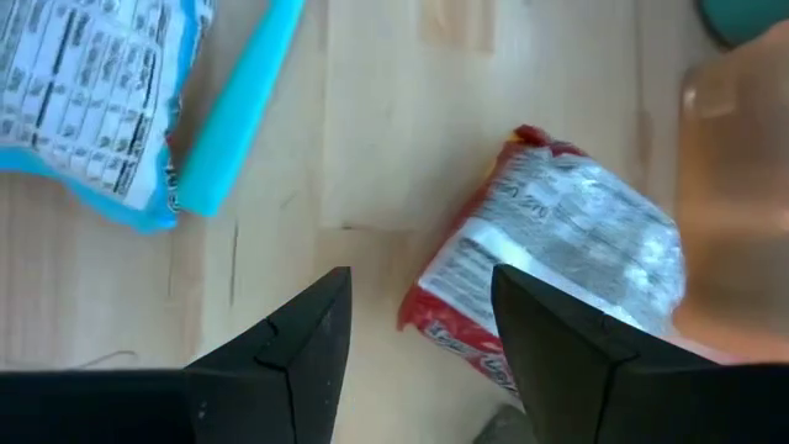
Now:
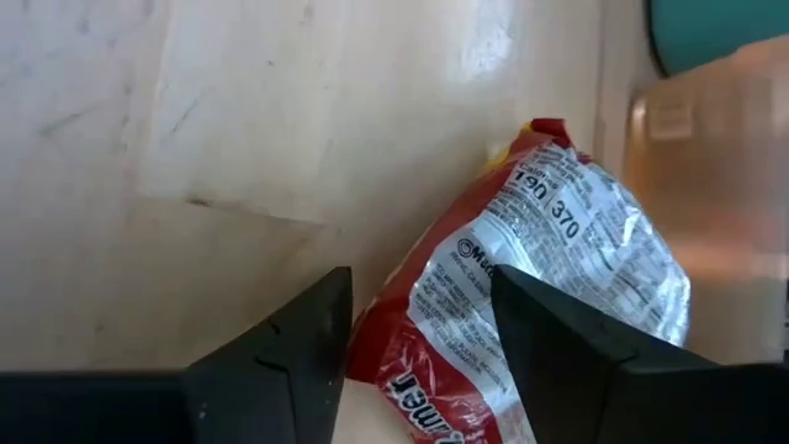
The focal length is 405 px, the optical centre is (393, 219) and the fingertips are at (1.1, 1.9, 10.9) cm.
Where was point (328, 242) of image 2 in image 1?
[417, 242]
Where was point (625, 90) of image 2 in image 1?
[677, 76]
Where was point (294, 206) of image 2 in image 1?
[395, 224]
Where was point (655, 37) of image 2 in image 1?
[709, 17]
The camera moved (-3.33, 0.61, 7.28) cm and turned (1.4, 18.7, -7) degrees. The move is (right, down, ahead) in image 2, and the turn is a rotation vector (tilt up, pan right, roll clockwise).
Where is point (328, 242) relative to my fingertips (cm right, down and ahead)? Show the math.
In image 1: (417, 242)
Lens distortion: small
Without the rotation = (417, 242) rotated by (-1.4, -18.7, 7) degrees = (279, 248)
Shift in x = 279 - 328 = -49 px
Pixels from centre = 279 - 393 = -114 px
Depth = (focal length * move right - pixels from centre * move ahead) / shift = (405 * (-3.33) - (-114) * 7.28) / (-49) = (-1348.65 - (-829.92)) / (-49) = -518.73 / (-49) = 10.6 cm
Right of the camera = (x - centre x) * depth / focal length = (328 - 393) * 10.6 / 405 = -1.7 cm
Down from the camera = (y - centre y) * depth / focal length = (242 - 219) * 10.6 / 405 = 0.6 cm
From the fingertips = (right, down, depth) - fingertips = (-1.7, 0.6, 10.6) - (1.1, 1.9, 10.9) = (-2.8, -1.3, -0.3) cm
Between the fingers? maybe
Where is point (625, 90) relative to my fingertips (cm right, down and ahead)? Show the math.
In image 1: (677, 76)
Lens distortion: small
Without the rotation = (677, 76) rotated by (-1.4, -18.7, 7) degrees = (522, 130)
Shift in x = 522 - 625 = -103 px
Pixels from centre = 522 - 393 = 129 px
Depth = (focal length * move right - pixels from centre * move ahead) / shift = (405 * (-3.33) - 129 * 7.28) / (-103) = (-1348.65 - 939.12) / (-103) = -2287.77 / (-103) = 22.2 cm
Right of the camera ≈ 12.9 cm
Down from the camera ≈ -7.1 cm
From the fingertips = (right, down, depth) - fingertips = (12.9, -7.1, 22.2) - (1.1, 1.9, 10.9) = (11.8, -9.0, 11.3) cm
Between the fingers? no
